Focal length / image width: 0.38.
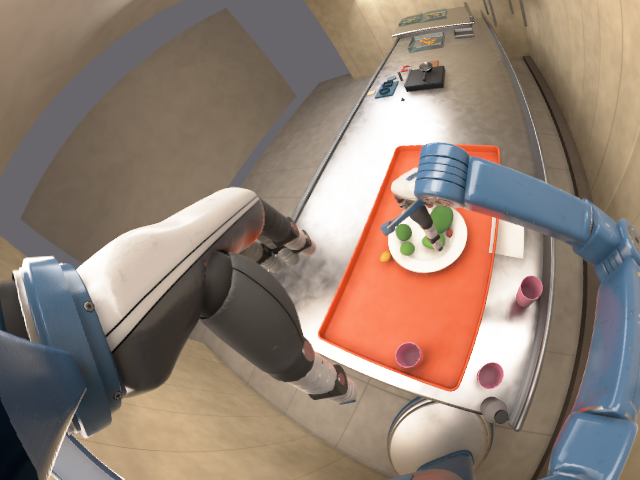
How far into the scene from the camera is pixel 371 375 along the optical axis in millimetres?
648

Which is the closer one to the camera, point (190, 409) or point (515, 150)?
point (515, 150)

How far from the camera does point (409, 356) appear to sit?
608mm

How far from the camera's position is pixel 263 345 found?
105mm

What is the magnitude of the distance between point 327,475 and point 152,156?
14.236ft

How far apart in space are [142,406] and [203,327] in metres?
1.924

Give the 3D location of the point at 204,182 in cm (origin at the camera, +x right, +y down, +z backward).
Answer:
(-203.8, -101.4, -388.0)

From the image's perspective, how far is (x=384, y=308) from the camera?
29.01 inches

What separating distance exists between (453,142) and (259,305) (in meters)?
1.146

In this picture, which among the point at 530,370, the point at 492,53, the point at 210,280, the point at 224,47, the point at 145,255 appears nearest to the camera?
the point at 145,255

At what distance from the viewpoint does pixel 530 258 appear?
0.549 m

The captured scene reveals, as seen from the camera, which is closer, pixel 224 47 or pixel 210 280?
pixel 210 280

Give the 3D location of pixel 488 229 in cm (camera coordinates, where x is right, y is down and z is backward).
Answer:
(55.5, -3.5, -66.7)

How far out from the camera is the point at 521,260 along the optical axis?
0.565 meters

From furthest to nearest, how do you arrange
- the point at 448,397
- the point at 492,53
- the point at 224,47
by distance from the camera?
the point at 224,47 > the point at 492,53 > the point at 448,397

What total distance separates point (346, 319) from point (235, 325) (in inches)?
29.02

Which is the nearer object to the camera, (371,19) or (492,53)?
(492,53)

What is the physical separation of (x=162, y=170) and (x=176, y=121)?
0.876 m

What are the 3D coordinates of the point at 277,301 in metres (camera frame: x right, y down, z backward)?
(-0.020, 0.028, -0.108)

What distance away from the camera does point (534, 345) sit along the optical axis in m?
0.413

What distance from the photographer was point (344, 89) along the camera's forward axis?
4030 mm

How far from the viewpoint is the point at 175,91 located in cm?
308.3

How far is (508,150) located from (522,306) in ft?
2.138
